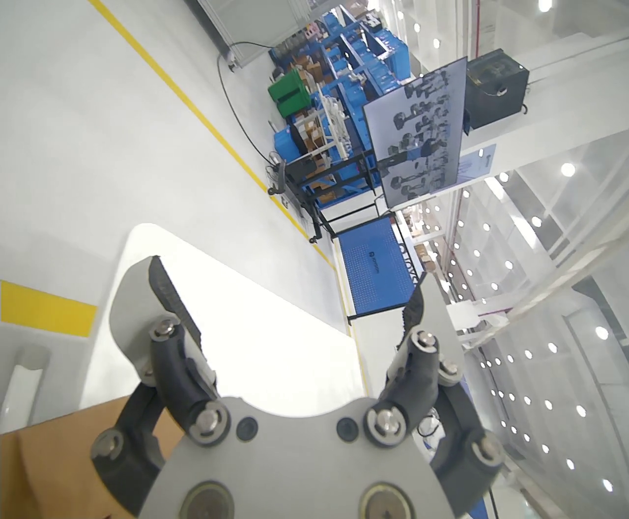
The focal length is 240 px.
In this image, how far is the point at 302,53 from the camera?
4483 millimetres

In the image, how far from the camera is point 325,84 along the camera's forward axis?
3.995 metres

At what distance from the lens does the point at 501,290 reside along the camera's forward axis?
5197 millimetres

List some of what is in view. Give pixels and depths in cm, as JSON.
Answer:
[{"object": "blue panel", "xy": [379, 267], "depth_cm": 375.8}, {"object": "pale sign", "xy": [477, 162], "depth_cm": 300.0}, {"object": "dark screen", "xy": [423, 133], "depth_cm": 206.6}]

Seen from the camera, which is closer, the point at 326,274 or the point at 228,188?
the point at 228,188

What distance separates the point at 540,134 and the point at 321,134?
271.1 cm

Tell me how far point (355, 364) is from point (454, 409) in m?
0.975

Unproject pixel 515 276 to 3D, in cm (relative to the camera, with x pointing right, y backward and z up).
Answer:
(456.8, -478.7, -26.7)

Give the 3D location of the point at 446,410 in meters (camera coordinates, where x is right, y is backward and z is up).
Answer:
(0.047, -0.073, -0.047)

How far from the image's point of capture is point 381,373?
3112 millimetres

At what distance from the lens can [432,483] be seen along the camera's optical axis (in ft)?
0.156

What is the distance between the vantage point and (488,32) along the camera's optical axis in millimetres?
3726

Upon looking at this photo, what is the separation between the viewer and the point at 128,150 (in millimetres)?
990

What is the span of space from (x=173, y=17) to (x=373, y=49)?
3.465 metres

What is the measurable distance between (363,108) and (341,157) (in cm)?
83.7

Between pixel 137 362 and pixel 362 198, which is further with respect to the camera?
pixel 362 198

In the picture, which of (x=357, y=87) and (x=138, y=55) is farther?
(x=357, y=87)

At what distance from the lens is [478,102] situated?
2560 millimetres
